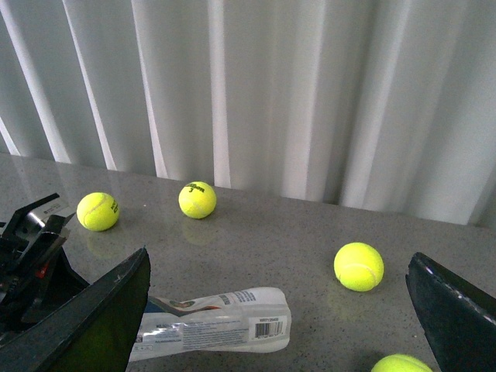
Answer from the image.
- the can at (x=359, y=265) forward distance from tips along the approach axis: 0.237 meters
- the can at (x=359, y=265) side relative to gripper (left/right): right
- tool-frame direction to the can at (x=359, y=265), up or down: down
